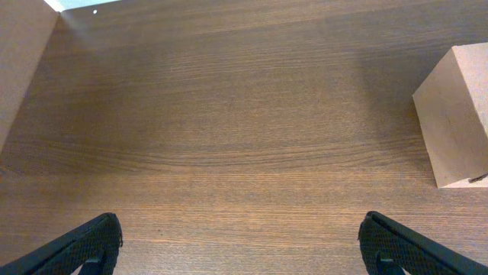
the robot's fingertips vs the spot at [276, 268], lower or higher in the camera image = higher
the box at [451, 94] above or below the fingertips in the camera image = above
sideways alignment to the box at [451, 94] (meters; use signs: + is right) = +0.223
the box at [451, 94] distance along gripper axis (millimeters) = 187
